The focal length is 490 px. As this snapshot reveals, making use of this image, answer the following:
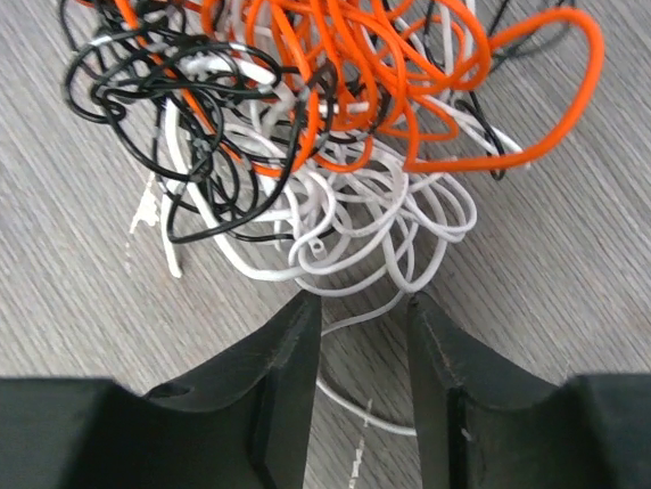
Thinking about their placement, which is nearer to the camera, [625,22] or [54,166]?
[625,22]

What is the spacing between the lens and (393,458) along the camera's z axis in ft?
0.499

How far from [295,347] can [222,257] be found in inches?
2.85

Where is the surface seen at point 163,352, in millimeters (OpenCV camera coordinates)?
(-53, 36, 168)

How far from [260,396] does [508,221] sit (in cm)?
10.3

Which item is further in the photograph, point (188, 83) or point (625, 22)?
point (625, 22)

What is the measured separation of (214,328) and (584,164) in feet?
0.419

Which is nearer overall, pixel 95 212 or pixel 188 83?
pixel 188 83

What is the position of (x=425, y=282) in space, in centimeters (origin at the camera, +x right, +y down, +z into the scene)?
(3.1, 1.2, 14.9)

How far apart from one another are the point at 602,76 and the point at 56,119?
0.181 metres

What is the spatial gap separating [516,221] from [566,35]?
0.195ft

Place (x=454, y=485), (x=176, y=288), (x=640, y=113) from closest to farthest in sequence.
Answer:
(x=454, y=485) → (x=640, y=113) → (x=176, y=288)

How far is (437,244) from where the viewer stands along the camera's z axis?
150mm

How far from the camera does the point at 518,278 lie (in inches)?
5.75

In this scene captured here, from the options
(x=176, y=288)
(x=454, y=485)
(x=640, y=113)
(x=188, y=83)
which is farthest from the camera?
(x=176, y=288)

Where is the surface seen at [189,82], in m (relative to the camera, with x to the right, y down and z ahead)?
(-0.027, -0.033, 0.103)

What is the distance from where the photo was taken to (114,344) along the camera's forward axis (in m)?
0.171

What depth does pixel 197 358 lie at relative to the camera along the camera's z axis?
0.166m

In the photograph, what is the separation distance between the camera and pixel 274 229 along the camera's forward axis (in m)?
0.159

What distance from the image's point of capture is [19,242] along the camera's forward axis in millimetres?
179

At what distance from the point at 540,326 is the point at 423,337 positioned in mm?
60

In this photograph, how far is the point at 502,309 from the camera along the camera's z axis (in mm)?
147

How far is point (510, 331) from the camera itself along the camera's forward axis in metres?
0.146
